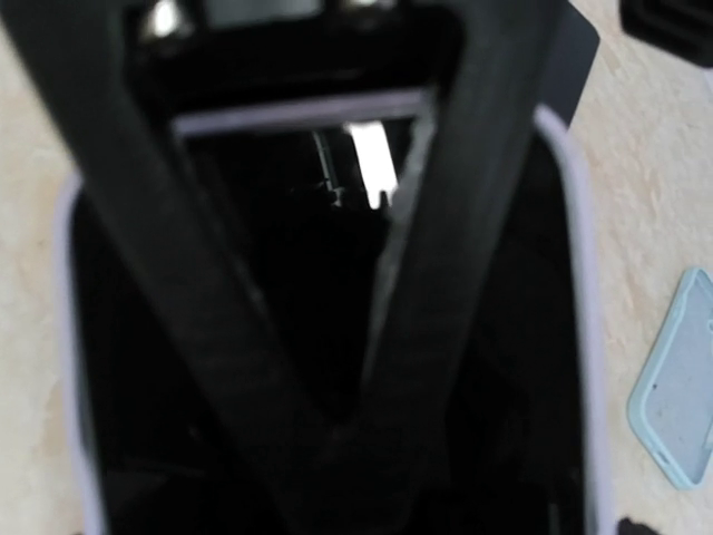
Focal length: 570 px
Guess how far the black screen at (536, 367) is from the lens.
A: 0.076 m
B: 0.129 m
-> A
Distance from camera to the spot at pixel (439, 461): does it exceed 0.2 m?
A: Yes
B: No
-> B
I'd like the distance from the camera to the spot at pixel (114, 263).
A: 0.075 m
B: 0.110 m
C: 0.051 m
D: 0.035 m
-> A
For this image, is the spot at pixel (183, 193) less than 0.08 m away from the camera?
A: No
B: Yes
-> B
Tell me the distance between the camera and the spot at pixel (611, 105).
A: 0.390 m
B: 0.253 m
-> A
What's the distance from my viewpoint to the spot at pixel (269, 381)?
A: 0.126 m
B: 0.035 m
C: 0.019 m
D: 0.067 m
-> D
